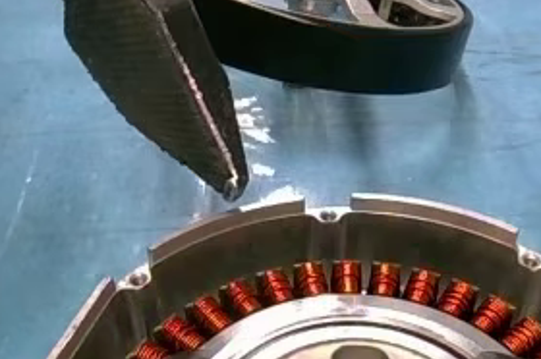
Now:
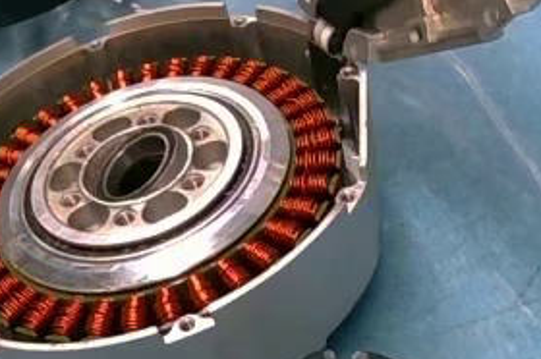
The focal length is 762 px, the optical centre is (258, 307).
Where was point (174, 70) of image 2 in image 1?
[421, 290]
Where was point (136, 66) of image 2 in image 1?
[368, 259]
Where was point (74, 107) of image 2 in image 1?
[278, 295]
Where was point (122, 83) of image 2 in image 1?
[347, 284]
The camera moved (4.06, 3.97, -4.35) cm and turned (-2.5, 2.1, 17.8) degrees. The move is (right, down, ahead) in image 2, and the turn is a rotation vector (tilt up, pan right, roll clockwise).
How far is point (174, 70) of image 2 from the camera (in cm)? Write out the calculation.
Match in image 1: (421, 290)
Lens distortion: small
Without the rotation = (421, 290) rotated by (2.5, -2.1, -17.8) degrees = (375, 213)
Disparity in x = 375 - 174 = 201 px
Pixels from centre = 375 - 258 = 117 px
Depth = (focal length * move right - pixels from centre * move ahead) / disparity = (762 * 4.06 - 117 * (-4.35)) / 201 = (3093.72 - (-508.95)) / 201 = 3602.67 / 201 = 17.9 cm
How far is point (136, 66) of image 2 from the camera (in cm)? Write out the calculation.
Match in image 1: (368, 259)
Lens distortion: small
Without the rotation = (368, 259) rotated by (2.5, -2.1, -17.8) degrees = (315, 199)
Disparity in x = 315 - 136 = 179 px
Pixels from centre = 315 - 258 = 57 px
Depth = (focal length * move right - pixels from centre * move ahead) / disparity = (762 * 4.06 - 57 * (-4.35)) / 179 = (3093.72 - (-247.95)) / 179 = 3341.67 / 179 = 18.7 cm
